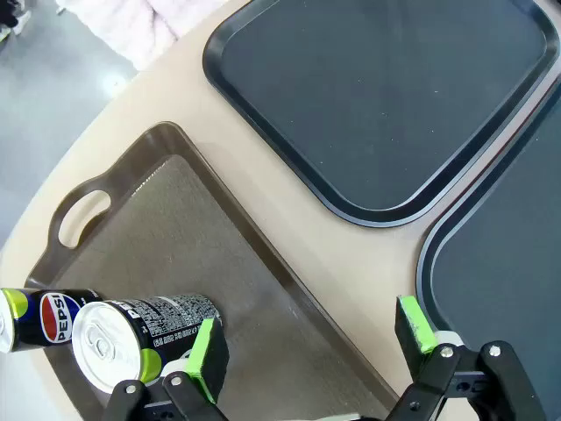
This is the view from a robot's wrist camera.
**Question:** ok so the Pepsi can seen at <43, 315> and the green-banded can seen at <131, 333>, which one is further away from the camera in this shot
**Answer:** The Pepsi can

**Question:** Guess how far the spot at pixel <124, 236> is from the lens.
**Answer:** 0.279m

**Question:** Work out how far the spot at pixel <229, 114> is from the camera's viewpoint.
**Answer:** 0.275m

